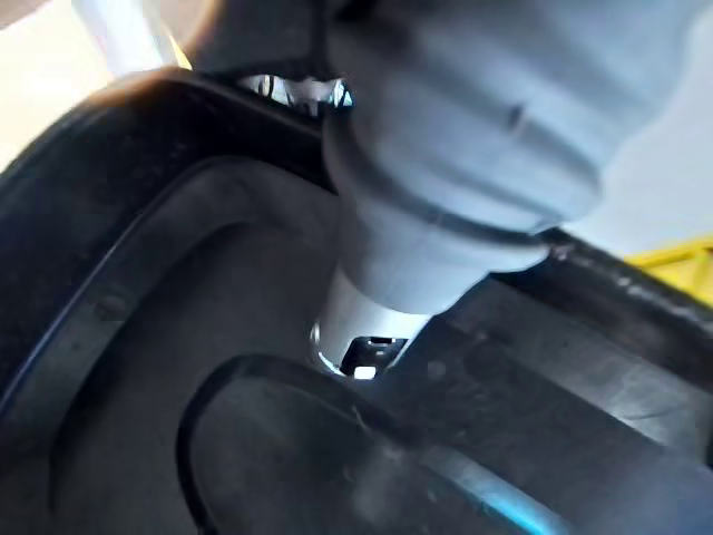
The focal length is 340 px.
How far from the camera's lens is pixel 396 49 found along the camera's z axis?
0.063 meters

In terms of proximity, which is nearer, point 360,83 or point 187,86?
point 360,83

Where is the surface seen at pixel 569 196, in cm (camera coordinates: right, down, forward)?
(4.9, -1.9, 8.1)

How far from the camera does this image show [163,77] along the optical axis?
4.98 inches

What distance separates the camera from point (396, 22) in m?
0.062

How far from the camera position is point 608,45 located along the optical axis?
3.13 inches

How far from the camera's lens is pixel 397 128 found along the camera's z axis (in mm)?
73

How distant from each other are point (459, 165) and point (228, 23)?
0.103 m

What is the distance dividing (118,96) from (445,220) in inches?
5.11

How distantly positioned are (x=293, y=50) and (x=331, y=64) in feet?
0.091

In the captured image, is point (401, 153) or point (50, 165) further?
point (50, 165)

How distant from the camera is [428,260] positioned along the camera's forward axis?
0.100 meters

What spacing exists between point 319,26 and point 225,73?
0.060m

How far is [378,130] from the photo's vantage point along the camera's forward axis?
76 mm

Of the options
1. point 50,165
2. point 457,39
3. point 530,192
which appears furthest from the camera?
point 50,165

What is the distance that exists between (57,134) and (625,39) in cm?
17.3

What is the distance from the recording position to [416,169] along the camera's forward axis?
8.5 centimetres

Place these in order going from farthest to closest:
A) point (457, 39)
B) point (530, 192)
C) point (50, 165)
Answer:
point (50, 165), point (530, 192), point (457, 39)

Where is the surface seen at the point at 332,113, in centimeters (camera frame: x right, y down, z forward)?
(-0.9, -4.4, 9.2)

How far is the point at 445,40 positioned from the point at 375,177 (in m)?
0.037

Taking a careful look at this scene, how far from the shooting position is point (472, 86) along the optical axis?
0.060 metres

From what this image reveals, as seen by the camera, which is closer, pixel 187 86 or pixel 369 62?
pixel 369 62

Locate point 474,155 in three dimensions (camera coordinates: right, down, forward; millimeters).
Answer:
(25, -28, 79)
